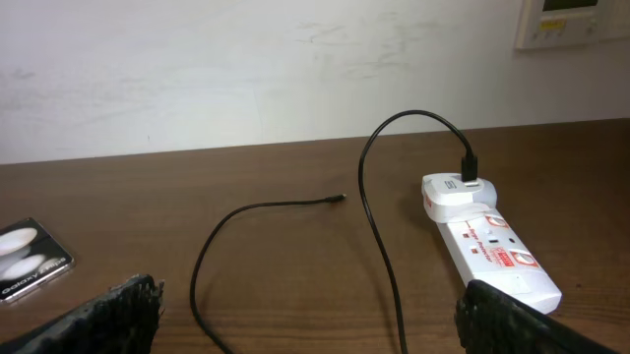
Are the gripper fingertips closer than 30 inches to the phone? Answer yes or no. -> Yes
